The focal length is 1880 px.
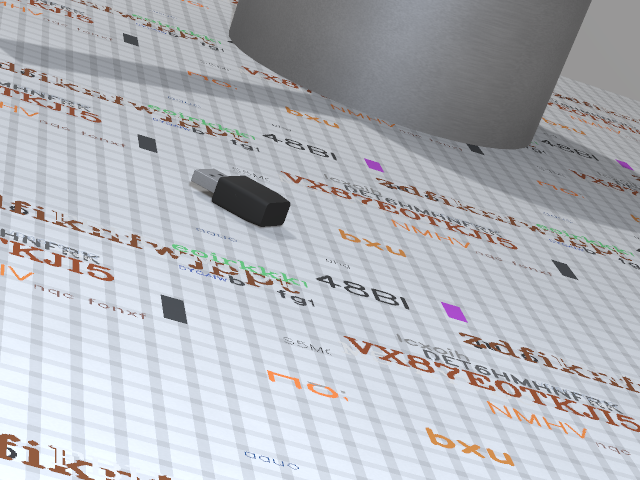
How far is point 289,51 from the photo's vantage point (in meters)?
0.898

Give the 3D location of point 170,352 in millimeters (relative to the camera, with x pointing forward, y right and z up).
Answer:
(506, -40, -30)

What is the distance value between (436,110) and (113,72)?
0.174 meters

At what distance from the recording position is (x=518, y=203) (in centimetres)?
82.1

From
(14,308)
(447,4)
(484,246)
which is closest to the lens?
(14,308)

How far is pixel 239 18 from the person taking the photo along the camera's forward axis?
93.6 centimetres

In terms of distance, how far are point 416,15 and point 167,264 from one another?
1.083 ft

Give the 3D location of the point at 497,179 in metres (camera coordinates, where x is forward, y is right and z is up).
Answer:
(0.852, 0.080, 0.027)

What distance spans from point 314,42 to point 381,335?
0.331m

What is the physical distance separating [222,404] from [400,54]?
1.375 ft

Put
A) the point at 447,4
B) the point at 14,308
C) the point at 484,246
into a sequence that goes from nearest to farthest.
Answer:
the point at 14,308, the point at 484,246, the point at 447,4

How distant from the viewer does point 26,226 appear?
0.563 meters

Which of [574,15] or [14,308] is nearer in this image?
[14,308]

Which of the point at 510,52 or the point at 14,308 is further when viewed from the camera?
the point at 510,52

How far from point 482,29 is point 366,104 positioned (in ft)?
0.211

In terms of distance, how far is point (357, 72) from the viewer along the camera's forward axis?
34.79 inches

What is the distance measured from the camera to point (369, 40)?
2.883 feet

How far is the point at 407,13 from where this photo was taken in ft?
2.863

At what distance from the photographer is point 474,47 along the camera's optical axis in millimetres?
882

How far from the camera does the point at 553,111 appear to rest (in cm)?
107.2

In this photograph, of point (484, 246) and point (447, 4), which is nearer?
point (484, 246)

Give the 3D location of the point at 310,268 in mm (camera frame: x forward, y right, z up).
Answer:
(623, -3, -9)
